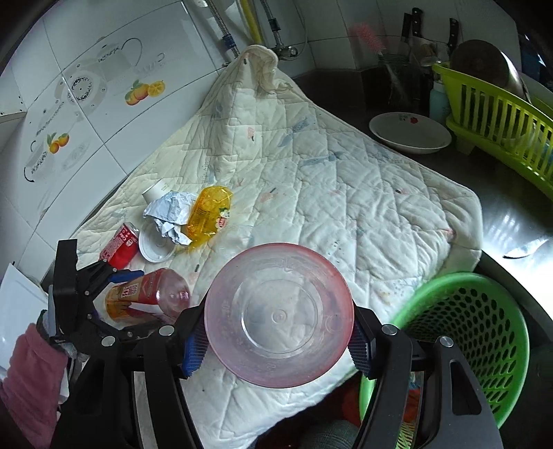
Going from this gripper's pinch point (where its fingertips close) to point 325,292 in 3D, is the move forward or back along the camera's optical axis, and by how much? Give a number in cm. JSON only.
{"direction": "back", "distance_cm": 3.7}

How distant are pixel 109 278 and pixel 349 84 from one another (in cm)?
71.8

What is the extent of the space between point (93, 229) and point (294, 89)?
59.3cm

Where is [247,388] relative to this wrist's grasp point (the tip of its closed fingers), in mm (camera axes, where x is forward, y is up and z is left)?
(54, -127, 31)

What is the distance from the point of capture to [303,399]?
0.174 metres

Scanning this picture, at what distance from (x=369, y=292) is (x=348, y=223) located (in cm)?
10.0

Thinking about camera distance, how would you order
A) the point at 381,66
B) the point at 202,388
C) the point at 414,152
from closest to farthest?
the point at 202,388 → the point at 414,152 → the point at 381,66

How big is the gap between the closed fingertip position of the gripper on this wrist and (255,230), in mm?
195

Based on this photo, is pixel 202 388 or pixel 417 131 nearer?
pixel 202 388

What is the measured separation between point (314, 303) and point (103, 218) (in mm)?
526

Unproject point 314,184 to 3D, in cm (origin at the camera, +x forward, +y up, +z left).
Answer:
(34.2, 8.5, -6.3)

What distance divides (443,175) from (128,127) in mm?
641

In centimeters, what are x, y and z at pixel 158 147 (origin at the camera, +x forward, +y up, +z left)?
(43.1, 21.5, 28.8)

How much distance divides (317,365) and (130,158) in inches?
21.63

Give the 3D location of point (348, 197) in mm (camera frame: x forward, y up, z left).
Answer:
(300, 56, -108)

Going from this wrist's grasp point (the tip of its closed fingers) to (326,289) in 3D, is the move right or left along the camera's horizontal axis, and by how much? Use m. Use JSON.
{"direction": "right", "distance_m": 0.022}

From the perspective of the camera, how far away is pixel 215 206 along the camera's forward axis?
1.045ft

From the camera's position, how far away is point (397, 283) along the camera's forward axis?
203 mm

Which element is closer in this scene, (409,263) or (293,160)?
(409,263)

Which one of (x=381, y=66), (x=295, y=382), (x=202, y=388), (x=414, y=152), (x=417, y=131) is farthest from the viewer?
(x=381, y=66)

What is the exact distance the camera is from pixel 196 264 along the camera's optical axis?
0.313 meters

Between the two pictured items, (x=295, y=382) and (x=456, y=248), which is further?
(x=456, y=248)

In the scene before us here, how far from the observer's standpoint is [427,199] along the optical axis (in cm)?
24.7

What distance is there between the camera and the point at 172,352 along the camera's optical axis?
66 millimetres

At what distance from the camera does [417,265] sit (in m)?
0.206

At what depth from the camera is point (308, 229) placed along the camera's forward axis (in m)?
0.286

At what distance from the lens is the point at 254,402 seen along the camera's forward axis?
0.171 metres
